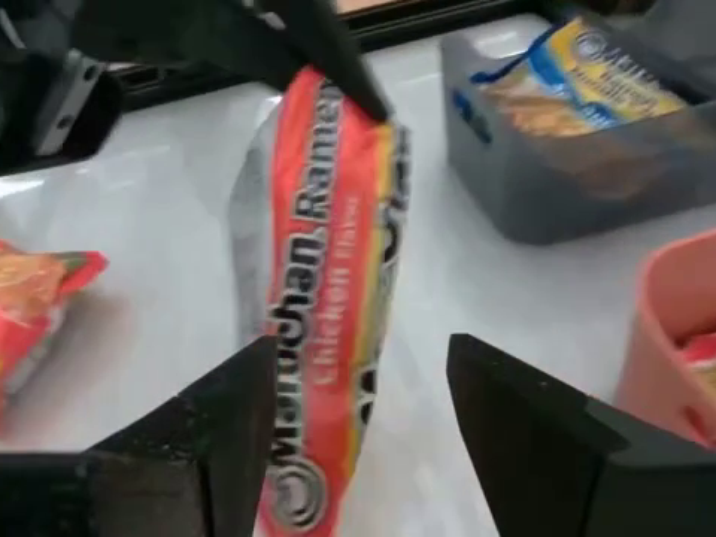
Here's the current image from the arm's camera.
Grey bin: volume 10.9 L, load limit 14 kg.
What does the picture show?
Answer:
A black gripper holds up a packet of chicken-flavor ramen over a white table, with a grey bin, a pink bin and another packet nearby.
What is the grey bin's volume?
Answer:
The grey bin's volume is 10.9 L.
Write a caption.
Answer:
Robot grippers handle packaged food above a white tabletop with bins.
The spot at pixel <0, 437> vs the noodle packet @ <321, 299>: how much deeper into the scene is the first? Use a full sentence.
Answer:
Relative to the noodle packet @ <321, 299>, the spot at pixel <0, 437> is further back by 11.6 cm.
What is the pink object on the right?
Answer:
It is a pink bin with something inside it.
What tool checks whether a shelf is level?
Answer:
A spirit level
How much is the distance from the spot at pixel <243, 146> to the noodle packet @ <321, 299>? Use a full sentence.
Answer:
In the real scene, the spot at pixel <243, 146> and the noodle packet @ <321, 299> are separated by 31.4 cm, point to point.
